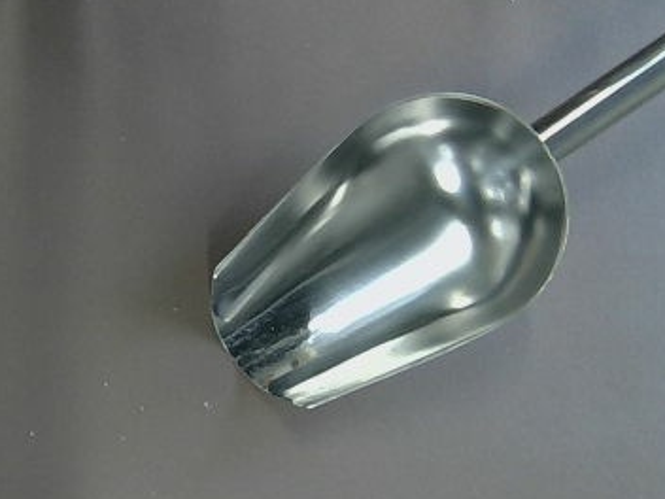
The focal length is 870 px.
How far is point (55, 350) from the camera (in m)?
0.373
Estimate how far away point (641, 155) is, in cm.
38.5
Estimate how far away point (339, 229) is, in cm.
35.8
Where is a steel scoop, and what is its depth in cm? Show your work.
Position in the image: (393, 244)
Edge pixels: (247, 377), (641, 49)
Apparent size = √((641 − 247)² + (377 − 49)²) = 513 px
True size ≈ 20.5 cm
Depth = focal length × true size / apparent size = 870 × 20.5 / 513 = 34.8 cm
